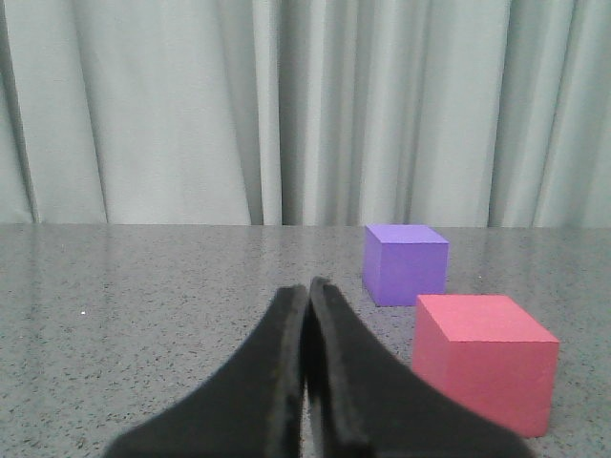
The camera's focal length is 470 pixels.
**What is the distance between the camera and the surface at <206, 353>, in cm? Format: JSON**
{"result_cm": 33.4}

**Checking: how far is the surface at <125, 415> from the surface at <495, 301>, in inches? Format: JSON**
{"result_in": 9.1}

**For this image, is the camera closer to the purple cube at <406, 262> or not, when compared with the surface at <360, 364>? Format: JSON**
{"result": false}

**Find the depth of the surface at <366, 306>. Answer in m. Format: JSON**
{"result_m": 0.417}

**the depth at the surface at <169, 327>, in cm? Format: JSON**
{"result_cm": 37.0}

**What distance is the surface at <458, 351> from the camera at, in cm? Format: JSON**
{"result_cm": 24.5}

